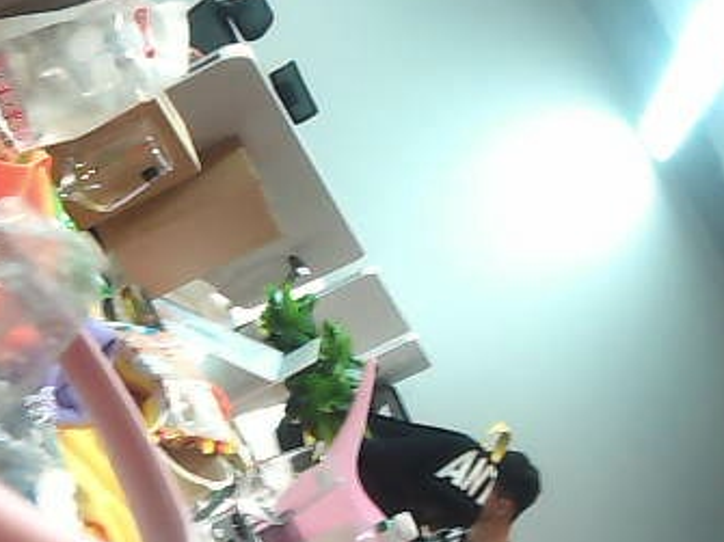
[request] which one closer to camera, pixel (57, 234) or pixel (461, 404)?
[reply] pixel (57, 234)
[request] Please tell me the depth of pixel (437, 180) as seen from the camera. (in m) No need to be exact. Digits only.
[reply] 5.0
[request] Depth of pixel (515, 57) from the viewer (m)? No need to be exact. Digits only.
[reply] 5.1
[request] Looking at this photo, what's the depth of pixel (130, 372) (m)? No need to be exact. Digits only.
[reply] 1.0
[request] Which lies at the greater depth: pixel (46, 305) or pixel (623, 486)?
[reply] pixel (623, 486)
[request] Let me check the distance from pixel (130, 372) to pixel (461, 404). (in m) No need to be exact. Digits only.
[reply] 4.0
